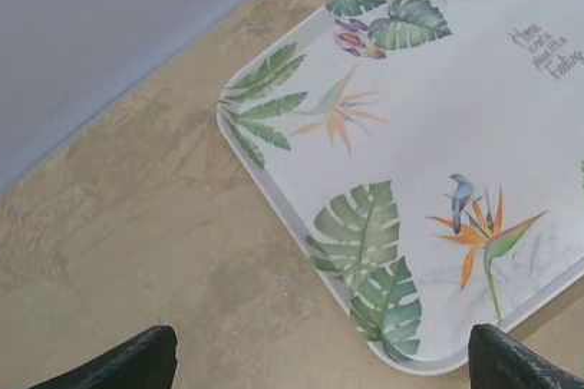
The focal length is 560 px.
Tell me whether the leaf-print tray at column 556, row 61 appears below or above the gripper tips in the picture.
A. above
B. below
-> A
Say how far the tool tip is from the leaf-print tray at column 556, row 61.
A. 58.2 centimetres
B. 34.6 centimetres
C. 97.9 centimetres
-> B
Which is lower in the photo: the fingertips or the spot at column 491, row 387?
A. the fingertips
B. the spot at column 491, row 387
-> B
